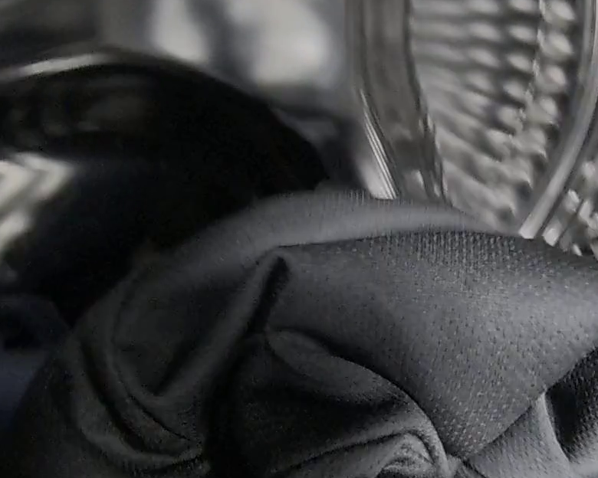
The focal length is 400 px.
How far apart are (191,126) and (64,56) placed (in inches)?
2.28

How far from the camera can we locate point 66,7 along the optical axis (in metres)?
0.140

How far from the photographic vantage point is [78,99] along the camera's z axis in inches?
6.10

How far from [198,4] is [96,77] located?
4.8cm

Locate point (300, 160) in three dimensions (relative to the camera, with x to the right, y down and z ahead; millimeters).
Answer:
(0, -35, 177)

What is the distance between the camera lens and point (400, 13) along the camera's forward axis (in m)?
0.169

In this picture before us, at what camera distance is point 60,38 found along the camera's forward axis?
14.5 cm

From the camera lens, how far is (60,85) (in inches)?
5.81

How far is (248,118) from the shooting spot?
16.8 centimetres

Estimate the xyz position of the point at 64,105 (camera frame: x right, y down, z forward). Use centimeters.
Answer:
(-9.8, -5.8, 15.5)

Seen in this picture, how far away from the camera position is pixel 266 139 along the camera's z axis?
0.173 meters

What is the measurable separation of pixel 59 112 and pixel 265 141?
0.090m

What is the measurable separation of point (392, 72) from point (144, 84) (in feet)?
0.357

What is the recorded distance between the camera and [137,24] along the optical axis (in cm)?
14.8

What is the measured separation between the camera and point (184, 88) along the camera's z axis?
0.156 m

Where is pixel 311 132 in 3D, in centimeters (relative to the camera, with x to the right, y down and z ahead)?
(0.5, -4.7, 17.7)
